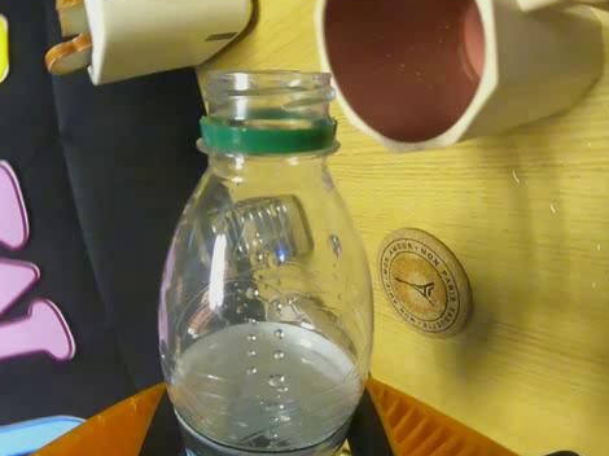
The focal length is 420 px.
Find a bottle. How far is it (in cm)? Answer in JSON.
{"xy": [267, 297], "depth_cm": 9.2}
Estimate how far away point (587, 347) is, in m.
0.175
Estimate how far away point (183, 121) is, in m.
0.660
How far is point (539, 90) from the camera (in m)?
0.110
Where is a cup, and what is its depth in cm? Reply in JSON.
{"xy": [458, 57], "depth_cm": 15.5}
